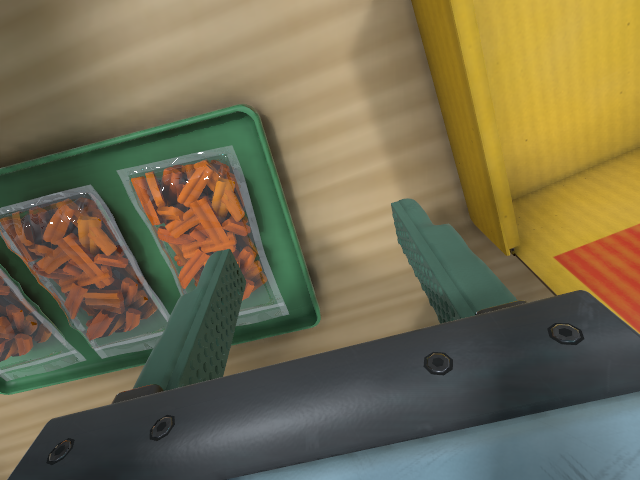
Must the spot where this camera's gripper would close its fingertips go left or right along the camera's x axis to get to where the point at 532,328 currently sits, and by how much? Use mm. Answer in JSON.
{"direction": "right", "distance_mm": 38}

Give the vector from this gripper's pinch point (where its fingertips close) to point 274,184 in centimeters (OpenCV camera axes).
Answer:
(-2.6, -3.6, 5.6)

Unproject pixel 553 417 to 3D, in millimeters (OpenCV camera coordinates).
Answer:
(31, 23, 44)

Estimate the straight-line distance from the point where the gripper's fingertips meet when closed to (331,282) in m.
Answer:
0.12

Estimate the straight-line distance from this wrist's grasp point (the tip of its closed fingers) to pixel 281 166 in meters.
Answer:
0.08

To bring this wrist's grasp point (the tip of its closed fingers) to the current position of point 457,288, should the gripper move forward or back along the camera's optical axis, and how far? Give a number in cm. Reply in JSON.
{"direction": "back", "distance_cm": 6.4}

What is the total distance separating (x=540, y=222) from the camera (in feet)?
0.69

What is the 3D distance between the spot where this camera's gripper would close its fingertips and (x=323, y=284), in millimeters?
116

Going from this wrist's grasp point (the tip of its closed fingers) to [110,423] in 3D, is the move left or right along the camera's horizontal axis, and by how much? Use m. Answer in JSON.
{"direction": "left", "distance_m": 0.038}

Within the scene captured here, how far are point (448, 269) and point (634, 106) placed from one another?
0.705 feet

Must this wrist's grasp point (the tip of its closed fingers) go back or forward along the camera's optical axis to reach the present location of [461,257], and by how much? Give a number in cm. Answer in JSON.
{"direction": "back", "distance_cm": 5.4}

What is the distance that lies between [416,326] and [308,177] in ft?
0.54

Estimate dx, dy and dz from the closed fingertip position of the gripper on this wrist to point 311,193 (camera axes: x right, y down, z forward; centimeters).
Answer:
(-0.3, -3.3, 7.4)

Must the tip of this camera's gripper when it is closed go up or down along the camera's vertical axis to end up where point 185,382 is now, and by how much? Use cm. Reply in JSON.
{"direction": "down", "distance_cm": 3.7}

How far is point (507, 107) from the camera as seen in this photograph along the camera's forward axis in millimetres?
204

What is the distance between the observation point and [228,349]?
12.2cm

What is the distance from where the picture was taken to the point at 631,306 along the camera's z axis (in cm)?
15.0

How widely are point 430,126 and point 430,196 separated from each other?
4.7 centimetres

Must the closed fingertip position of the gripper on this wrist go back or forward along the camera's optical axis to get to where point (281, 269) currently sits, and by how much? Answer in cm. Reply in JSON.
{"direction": "forward", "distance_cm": 9.7}

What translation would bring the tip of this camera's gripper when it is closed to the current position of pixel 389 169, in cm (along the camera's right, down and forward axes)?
(4.8, -4.8, 6.9)
